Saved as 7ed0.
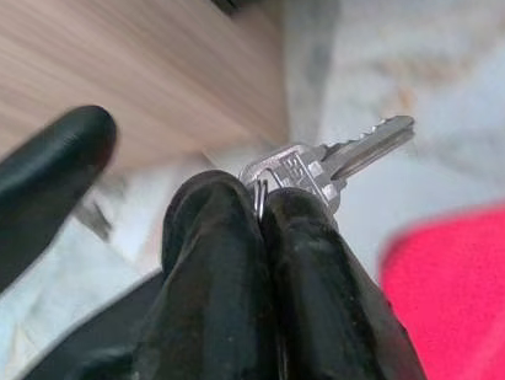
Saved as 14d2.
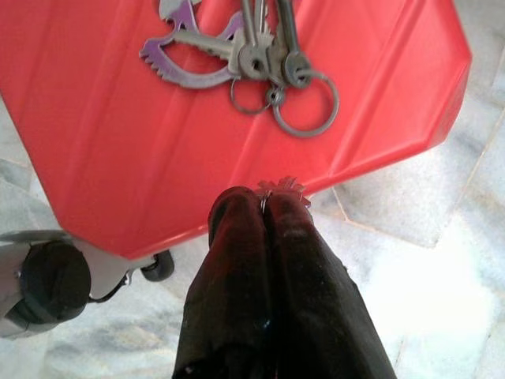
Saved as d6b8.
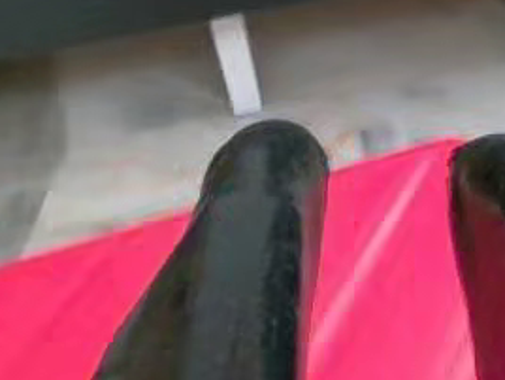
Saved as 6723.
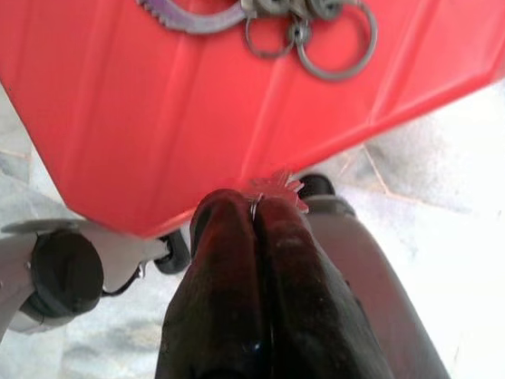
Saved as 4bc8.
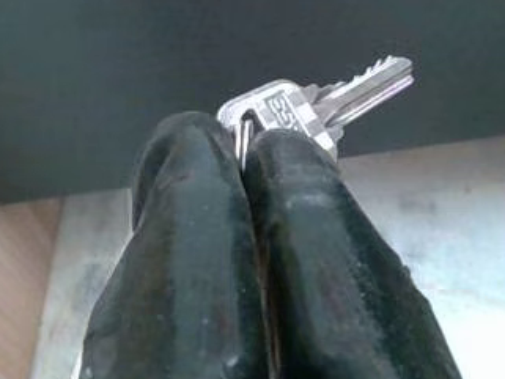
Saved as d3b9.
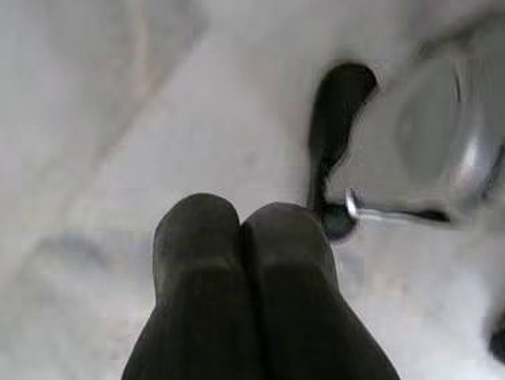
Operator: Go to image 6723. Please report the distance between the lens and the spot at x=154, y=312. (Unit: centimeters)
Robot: 72.8 cm
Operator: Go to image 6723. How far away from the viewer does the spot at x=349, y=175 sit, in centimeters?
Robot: 60.8 cm
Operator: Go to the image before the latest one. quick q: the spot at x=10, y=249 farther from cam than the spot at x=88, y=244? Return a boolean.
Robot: False
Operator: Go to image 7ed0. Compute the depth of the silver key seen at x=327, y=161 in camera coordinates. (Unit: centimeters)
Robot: 12.6 cm
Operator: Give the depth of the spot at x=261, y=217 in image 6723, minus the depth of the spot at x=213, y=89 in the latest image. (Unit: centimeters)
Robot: -53.3 cm
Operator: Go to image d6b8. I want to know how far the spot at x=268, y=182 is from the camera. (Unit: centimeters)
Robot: 7.9 cm
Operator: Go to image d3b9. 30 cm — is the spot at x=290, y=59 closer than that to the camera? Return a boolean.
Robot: False
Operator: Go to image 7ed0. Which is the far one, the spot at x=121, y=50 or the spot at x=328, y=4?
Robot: The spot at x=328, y=4
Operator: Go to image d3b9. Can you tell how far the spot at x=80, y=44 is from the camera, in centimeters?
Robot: 60.9 cm
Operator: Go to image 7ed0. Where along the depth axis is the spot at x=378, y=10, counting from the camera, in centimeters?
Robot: 93.9 cm
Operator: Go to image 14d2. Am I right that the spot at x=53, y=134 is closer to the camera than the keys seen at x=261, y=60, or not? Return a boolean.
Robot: False
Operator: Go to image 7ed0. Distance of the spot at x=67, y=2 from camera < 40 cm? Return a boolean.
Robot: False
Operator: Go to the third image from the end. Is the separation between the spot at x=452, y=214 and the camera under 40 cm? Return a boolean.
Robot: False
